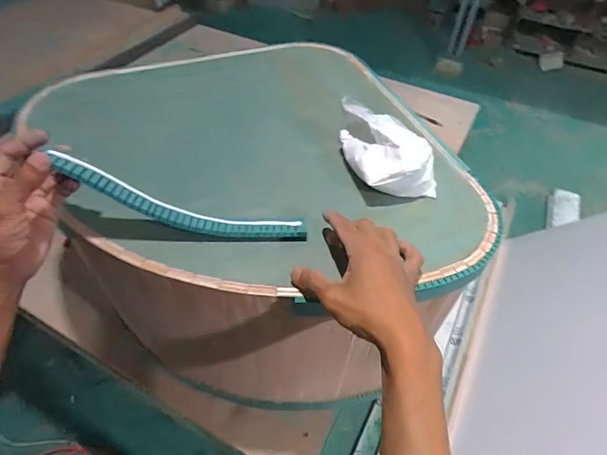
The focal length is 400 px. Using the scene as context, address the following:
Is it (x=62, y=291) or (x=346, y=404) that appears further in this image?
(x=346, y=404)

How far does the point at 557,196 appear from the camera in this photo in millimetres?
2041

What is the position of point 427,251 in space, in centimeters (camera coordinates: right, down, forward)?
(14.6, 2.8, 46.7)

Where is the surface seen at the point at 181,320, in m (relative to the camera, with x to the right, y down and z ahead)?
(-0.151, 0.115, 0.489)

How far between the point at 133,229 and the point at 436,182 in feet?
1.213

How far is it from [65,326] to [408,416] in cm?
80.8

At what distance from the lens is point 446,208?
0.477 m

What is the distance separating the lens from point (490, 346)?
6.487 ft

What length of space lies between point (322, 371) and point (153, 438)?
1.064m

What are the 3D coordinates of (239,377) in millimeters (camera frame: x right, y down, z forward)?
(-96, 228, 600)

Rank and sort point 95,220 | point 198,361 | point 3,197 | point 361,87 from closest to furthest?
point 3,197
point 95,220
point 198,361
point 361,87

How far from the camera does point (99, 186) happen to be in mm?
409

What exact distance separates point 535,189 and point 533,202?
71mm

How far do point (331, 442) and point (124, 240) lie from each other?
1179mm

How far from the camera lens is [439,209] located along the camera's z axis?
18.86 inches

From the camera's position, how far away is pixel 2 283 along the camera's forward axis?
0.388m

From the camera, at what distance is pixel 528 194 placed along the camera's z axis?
206.9 cm

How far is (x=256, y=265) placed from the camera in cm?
46.3

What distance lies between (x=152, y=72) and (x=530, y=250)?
178.9 cm

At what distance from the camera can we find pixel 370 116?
18.62 inches

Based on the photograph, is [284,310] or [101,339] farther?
[101,339]

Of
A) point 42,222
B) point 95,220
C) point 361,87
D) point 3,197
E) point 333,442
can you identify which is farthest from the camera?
point 333,442

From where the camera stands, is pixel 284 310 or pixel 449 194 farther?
pixel 449 194
